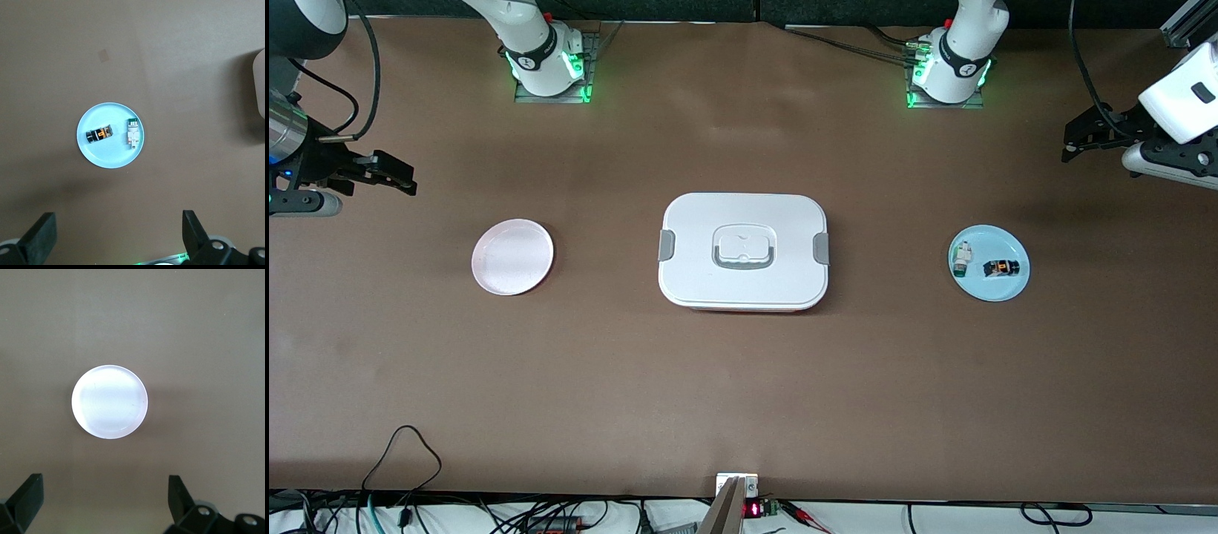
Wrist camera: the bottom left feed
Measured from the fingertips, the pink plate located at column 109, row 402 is 37.9cm away.
